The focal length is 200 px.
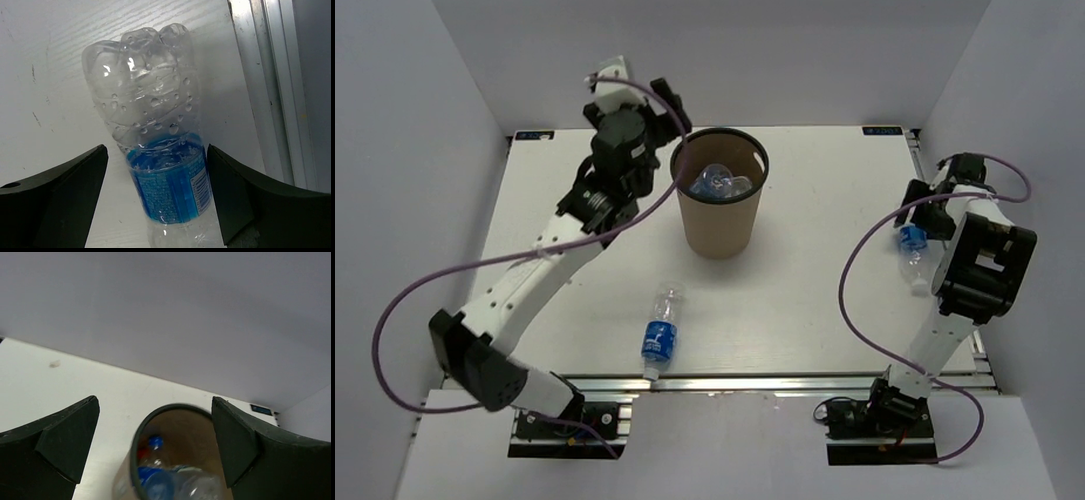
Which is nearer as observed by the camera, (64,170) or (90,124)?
(64,170)

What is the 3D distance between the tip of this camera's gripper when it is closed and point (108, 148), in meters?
0.07

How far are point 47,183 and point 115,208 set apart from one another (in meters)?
0.16

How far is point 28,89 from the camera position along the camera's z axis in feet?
0.60

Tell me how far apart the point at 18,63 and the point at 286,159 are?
0.819ft

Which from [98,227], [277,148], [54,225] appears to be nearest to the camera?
[54,225]

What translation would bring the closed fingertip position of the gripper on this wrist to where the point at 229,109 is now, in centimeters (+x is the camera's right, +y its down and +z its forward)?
(5.9, -3.1, 1.7)

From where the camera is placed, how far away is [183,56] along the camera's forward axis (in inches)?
5.86

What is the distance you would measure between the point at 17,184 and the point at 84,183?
0.03 m

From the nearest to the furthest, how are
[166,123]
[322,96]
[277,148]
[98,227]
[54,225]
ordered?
[54,225]
[166,123]
[322,96]
[277,148]
[98,227]

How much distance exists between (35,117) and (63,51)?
0.07 m

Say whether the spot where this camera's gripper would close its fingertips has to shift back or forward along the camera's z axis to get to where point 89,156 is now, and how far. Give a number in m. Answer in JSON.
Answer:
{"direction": "back", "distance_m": 0.033}

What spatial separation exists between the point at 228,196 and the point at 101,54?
0.411 feet

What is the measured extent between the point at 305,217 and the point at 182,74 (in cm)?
11.5

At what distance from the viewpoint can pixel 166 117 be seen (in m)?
0.14

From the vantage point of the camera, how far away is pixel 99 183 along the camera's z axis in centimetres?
13.1

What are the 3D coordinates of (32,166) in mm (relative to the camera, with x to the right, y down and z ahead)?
(-142, 42, 215)

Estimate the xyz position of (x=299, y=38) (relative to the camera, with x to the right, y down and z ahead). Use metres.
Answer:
(0.097, -0.064, 0.145)

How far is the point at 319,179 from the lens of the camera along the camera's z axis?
0.18m

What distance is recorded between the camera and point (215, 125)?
17.3 cm

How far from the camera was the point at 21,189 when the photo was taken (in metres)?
0.07

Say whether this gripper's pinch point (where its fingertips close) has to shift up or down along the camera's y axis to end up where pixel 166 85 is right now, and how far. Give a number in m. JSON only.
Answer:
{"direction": "up", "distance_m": 0.045}

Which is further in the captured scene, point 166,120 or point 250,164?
point 250,164

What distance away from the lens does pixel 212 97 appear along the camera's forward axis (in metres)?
0.17

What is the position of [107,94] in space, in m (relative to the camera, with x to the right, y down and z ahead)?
(-0.042, -0.023, 0.145)

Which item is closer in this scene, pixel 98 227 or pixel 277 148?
pixel 277 148

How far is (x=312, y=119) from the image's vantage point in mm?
164
